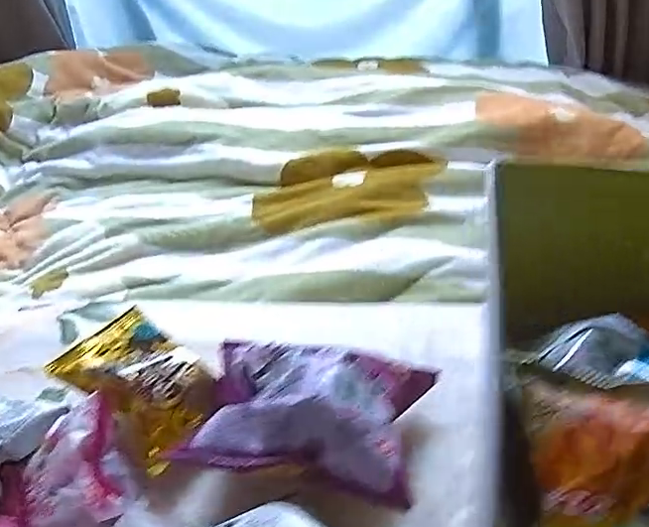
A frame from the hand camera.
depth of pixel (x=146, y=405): 0.334 m
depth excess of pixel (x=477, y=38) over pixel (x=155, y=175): 0.452 m
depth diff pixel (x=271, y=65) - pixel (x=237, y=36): -0.274 m
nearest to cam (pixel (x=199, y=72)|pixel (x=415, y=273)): pixel (x=415, y=273)
